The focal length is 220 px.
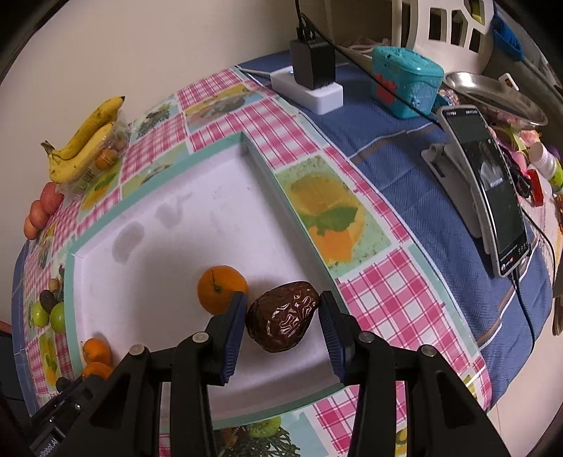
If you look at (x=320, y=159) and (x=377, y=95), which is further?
(x=377, y=95)

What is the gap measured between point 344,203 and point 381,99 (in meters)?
0.184

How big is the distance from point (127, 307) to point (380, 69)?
1.315ft

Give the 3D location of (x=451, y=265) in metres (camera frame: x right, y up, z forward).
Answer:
(0.143, -0.020, 0.138)

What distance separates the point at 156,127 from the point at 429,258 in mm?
443

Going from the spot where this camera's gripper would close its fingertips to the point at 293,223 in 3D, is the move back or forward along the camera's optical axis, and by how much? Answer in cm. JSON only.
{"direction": "forward", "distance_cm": 3.5}

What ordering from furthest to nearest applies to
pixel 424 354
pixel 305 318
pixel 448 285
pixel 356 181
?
pixel 356 181 > pixel 448 285 > pixel 305 318 > pixel 424 354

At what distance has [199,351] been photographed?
0.070 m

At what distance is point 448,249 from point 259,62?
19.07 inches

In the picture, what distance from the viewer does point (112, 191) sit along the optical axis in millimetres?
246

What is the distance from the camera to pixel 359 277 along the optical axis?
0.507 ft

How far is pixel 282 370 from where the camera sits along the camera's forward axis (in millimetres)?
135

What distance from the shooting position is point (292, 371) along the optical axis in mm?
134

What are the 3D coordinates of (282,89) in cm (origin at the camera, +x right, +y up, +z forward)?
(0.3, 21.9, 25.5)

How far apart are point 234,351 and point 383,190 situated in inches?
6.94

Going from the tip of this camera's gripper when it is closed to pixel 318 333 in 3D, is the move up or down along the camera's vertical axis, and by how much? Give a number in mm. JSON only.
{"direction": "down", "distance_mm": 29}

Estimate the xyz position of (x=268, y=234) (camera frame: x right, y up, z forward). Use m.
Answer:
(-0.010, 0.006, 0.178)

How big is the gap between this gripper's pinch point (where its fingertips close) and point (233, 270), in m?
0.046

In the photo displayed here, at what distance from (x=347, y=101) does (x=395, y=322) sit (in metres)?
0.273

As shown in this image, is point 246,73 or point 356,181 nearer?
point 356,181

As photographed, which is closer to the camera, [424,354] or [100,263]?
[424,354]

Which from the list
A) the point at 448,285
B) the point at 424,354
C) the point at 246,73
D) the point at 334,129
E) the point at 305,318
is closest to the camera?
the point at 424,354

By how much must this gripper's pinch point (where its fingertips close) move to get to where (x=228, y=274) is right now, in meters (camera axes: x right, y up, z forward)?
(-0.037, 0.013, 0.017)

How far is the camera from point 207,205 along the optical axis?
0.202 meters

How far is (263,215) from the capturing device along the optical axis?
18.6 cm

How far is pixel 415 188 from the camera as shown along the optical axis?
17.1 cm

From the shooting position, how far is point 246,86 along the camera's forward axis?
30.2cm
